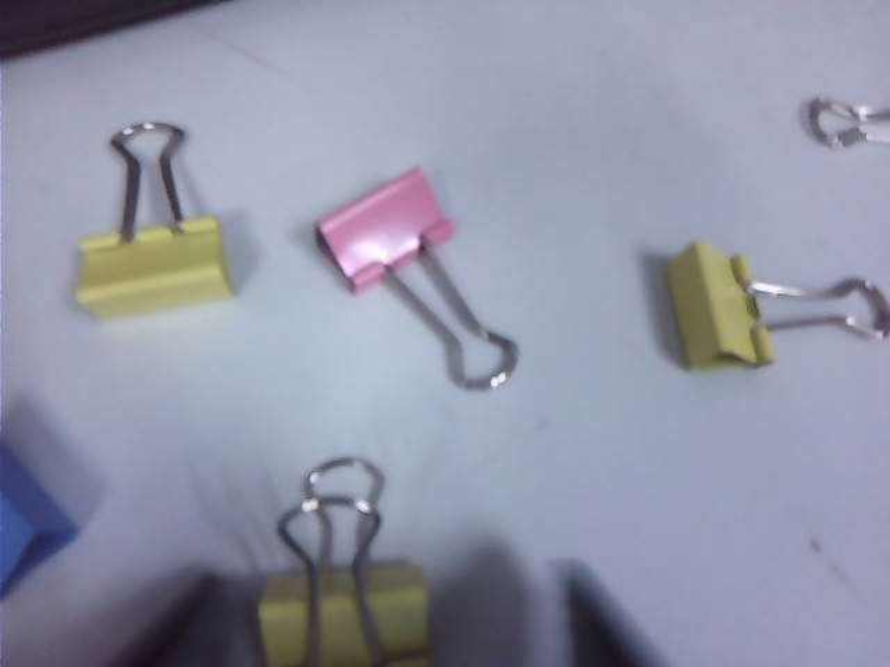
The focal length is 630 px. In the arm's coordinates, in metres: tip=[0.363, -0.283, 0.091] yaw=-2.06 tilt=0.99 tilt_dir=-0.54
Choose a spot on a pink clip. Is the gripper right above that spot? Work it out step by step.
Pink clip: at (378, 232)
Where the gripper would land: (394, 593)
Gap right in the picture ~ -0.008 m
Gap up in the picture ~ 0.066 m
Picture right, in the arm's axes = (cos(yaw), sin(yaw)) = (cos(-2.06), sin(-2.06)) = (-0.470, -0.883)
Picture up, in the arm's axes = (-sin(yaw), cos(yaw)) = (0.883, -0.470)
Move = gap right * picture right + gap up * picture up = -0.008 * (-0.470, -0.883) + 0.066 * (0.883, -0.470) = (0.062, -0.024) m
New position = tip + move = (0.363, -0.283) + (0.062, -0.024) = (0.425, -0.307) m
Length of the move = sqrt(0.062**2 + (-0.024)**2) = 0.066 m
Lined up (within 0.02 m)? 0.066 >= 0.02, so no
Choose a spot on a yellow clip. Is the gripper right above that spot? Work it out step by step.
Yellow clip: at (159, 267)
Where the gripper would land: (394, 593)
Gap right in the picture ~ -0.047 m
Gap up in the picture ~ 0.053 m
Picture right, in the arm's axes = (cos(yaw), sin(yaw)) = (cos(-2.06), sin(-2.06)) = (-0.470, -0.883)
Picture up, in the arm's axes = (-sin(yaw), cos(yaw)) = (0.883, -0.470)
Move = gap right * picture right + gap up * picture up = -0.047 * (-0.470, -0.883) + 0.053 * (0.883, -0.470) = (0.069, 0.017) m
New position = tip + move = (0.363, -0.283) + (0.069, 0.017) = (0.432, -0.266) m
Length of the move = sqrt(0.069**2 + 0.017**2) = 0.071 m
Lined up (within 0.02 m)? 0.071 >= 0.02, so no
